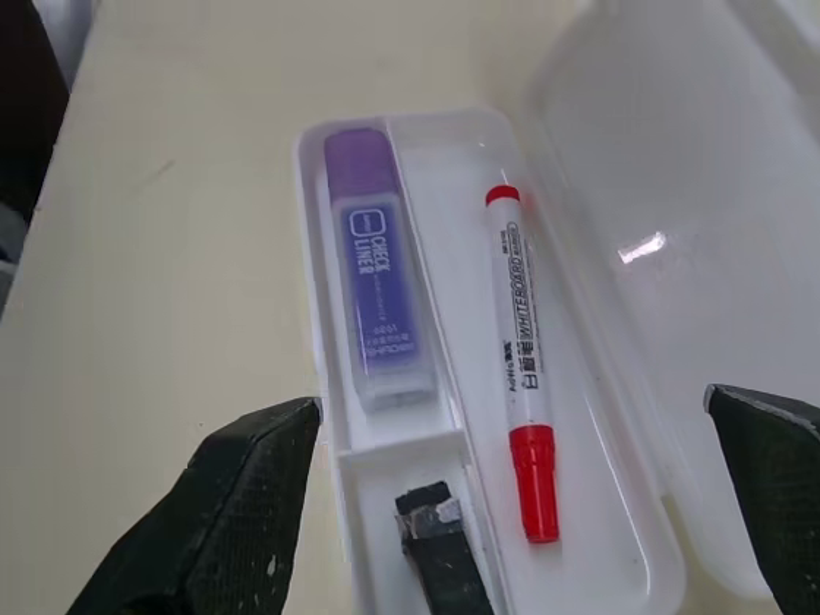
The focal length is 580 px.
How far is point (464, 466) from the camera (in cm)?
17.6
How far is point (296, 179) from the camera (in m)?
0.223
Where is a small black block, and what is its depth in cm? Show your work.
Position in the image: (441, 564)
Opposite edges: (418, 570), (472, 553)
Apparent size = sqrt((472 - 418)**2 + (570 - 553)**2) = 57 px
True size ~ 1.5 cm
Depth = focal length * true size / apparent size = 580 * 1.5 / 57 = 15.3 cm
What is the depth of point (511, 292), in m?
0.197
